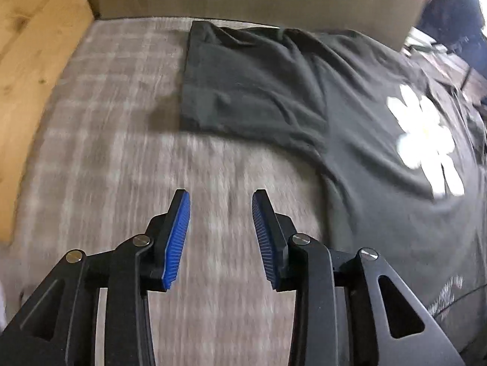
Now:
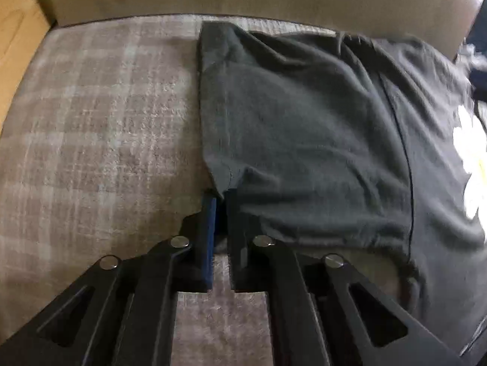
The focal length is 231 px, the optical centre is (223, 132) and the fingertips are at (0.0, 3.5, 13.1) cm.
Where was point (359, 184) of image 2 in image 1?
[279, 109]
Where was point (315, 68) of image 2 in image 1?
[256, 44]
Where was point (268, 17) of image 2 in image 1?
[236, 19]
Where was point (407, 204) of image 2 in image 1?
[320, 127]
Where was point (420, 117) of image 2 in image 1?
[345, 82]
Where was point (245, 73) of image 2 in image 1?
[214, 49]
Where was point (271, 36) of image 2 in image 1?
[234, 30]
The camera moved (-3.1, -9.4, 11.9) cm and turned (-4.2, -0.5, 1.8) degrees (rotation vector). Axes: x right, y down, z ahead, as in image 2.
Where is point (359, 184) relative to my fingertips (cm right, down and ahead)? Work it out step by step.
Same point in image 1: (279, 109)
Lens distortion: too large to triangulate
Depth by eye ≈ 15.0 cm
Right of the camera ≈ 10.3 cm
Down from the camera ≈ 3.9 cm
From the fingertips = (right, down, depth) - fingertips = (10.3, 3.9, 15.0) - (0.0, 3.5, 13.1) = (10.3, 0.4, 1.9) cm
Would the fingertips close on that exact spot? no
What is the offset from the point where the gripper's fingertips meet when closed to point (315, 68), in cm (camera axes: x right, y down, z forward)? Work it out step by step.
Same point in image 1: (256, 44)
Lens distortion: small
Without the rotation = (256, 44) rotated by (4.2, 0.5, -1.8) degrees = (256, 23)
Parallax in x = 256 - 315 = -59 px
Pixels from centre = 256 - 223 = 33 px
Depth = (focal length * move right - pixels from centre * move ahead) / parallax = (231 * (-3.1) - 33 * 11.9) / (-59) = (-716.1 - 392.7) / (-59) = -1108.8 / (-59) = 18.8 cm
Right of the camera ≈ 8.2 cm
Down from the camera ≈ -5.7 cm
From the fingertips = (right, down, depth) - fingertips = (8.2, -5.7, 18.8) - (0.0, 3.5, 13.1) = (8.2, -9.2, 5.7) cm
Would the fingertips close on that exact spot? no
